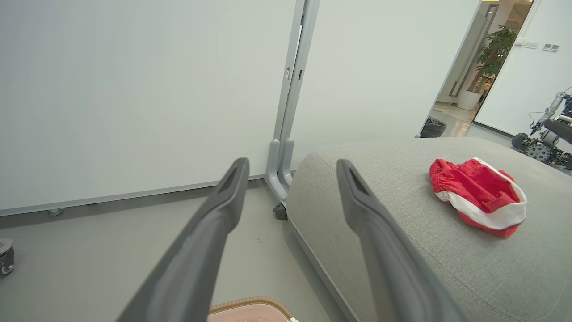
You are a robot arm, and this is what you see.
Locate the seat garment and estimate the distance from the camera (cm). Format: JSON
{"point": [478, 192], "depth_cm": 37.6}
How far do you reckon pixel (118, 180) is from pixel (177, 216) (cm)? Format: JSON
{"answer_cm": 21.0}
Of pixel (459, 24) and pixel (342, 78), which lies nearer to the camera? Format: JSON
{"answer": "pixel (342, 78)"}
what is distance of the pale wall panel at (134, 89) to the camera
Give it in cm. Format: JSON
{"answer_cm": 55.0}
